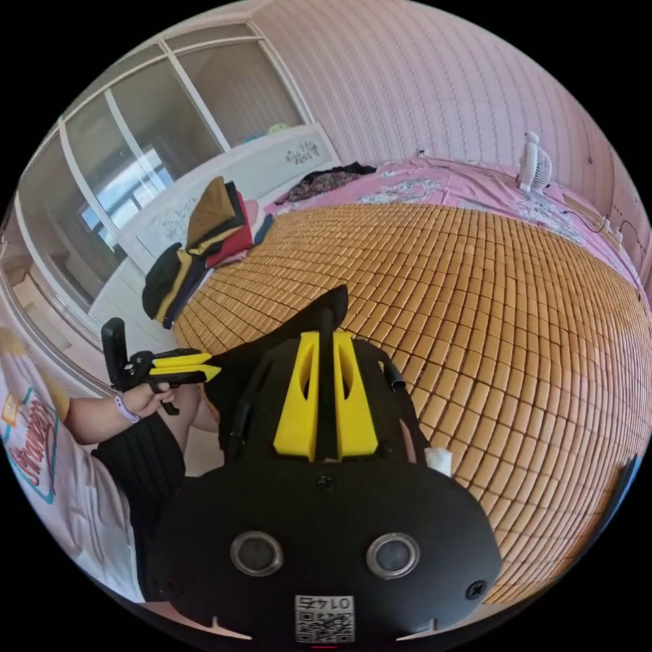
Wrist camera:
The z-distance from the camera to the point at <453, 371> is 22 cm.
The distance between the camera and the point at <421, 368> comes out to 24 cm.
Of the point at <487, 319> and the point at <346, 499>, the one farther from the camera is the point at <487, 319>.
